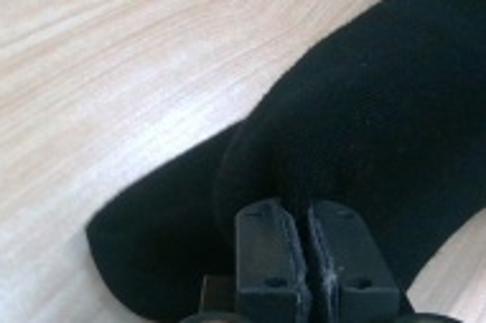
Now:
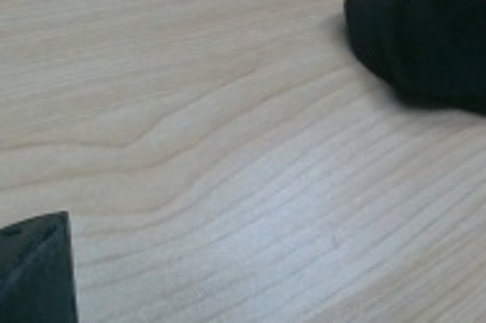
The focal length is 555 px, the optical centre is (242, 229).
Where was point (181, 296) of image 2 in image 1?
out of view
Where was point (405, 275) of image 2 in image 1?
out of view
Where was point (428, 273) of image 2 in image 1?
out of view
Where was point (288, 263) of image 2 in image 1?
out of view
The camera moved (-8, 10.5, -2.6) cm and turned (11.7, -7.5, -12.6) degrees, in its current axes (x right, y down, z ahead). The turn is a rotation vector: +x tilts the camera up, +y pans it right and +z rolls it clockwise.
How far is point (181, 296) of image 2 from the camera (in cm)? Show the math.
Match in image 1: out of view, so can't triangulate
Depth ≈ 13.7 cm
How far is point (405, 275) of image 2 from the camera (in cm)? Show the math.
Match in image 1: out of view, so can't triangulate
Depth ≈ 15.4 cm
